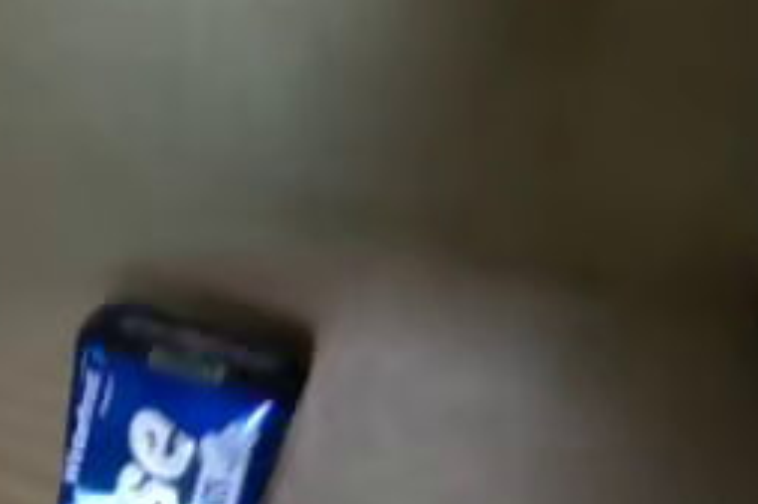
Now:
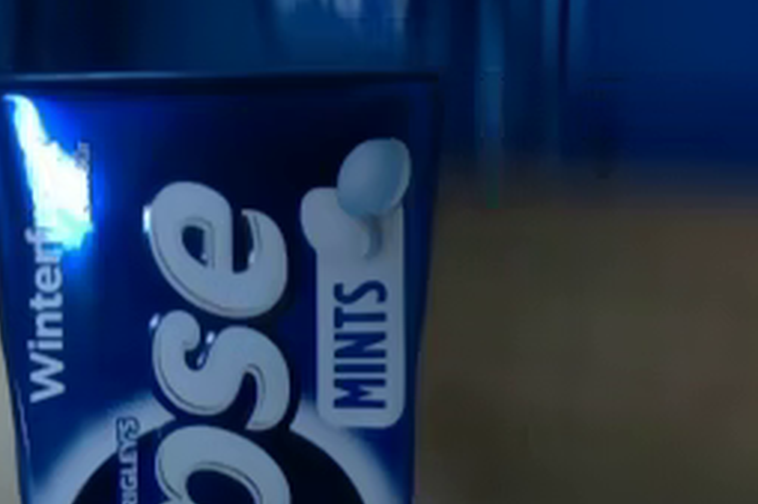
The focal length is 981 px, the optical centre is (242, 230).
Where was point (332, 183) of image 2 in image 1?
moved
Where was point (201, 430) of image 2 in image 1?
moved
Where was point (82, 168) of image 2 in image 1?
moved
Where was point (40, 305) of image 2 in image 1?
moved
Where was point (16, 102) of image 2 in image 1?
moved
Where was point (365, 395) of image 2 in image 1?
moved
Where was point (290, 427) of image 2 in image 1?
moved
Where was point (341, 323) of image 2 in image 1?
moved
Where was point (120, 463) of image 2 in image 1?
moved
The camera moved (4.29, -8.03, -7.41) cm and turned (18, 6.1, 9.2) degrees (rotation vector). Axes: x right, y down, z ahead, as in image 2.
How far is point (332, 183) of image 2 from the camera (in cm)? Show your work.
In image 1: it moved, so can't triangulate
Depth ≈ 7.3 cm
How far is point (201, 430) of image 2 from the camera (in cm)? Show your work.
In image 1: it moved, so can't triangulate
Depth ≈ 7.2 cm
